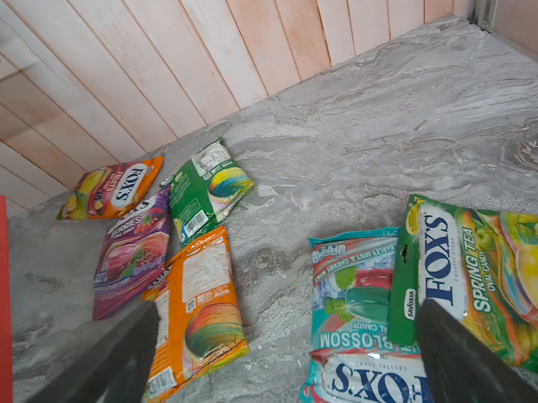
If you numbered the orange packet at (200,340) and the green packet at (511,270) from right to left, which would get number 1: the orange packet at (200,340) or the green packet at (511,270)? The green packet.
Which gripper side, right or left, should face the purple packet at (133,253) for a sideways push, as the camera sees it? Left.
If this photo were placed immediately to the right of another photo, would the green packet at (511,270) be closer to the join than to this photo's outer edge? No.
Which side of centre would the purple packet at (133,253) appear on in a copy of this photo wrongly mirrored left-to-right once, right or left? Right.
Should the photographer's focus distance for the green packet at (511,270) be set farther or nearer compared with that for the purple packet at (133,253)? Nearer.
